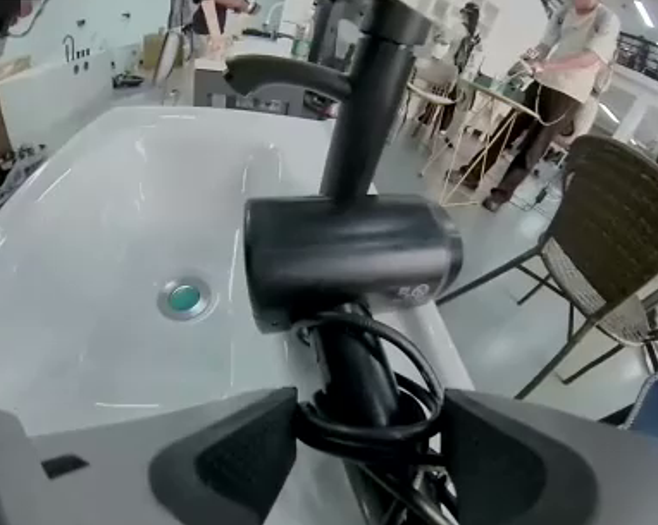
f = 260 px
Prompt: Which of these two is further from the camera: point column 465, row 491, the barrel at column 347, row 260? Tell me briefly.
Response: The barrel at column 347, row 260, by depth.

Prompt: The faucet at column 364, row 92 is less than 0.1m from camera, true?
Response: No.

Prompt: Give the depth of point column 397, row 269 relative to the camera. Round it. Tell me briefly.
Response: About 0.13m.

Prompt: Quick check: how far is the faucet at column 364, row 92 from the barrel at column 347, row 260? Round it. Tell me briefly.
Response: Straight line: 0.11m.

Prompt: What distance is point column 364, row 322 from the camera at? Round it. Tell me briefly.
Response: Estimated at 0.10m.

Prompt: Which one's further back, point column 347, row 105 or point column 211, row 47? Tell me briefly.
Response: point column 211, row 47

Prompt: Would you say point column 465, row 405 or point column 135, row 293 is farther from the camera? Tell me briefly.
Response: Point column 135, row 293 is more distant.

